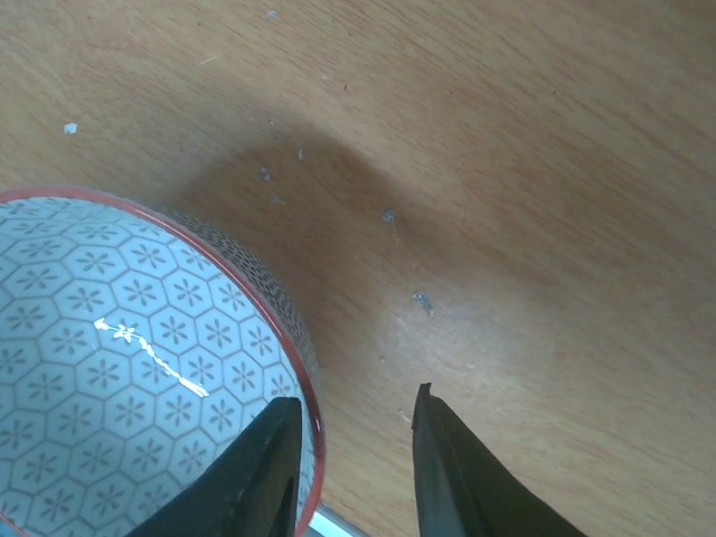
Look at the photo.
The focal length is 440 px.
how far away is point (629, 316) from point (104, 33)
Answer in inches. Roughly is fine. 7 in
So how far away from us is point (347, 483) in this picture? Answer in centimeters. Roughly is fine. Looks like 17 cm.
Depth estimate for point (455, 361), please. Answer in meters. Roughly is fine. 0.15 m.
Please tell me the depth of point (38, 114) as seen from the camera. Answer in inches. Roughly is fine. Depth: 6 in.
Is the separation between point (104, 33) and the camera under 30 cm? yep
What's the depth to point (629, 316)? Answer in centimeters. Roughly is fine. 13 cm.
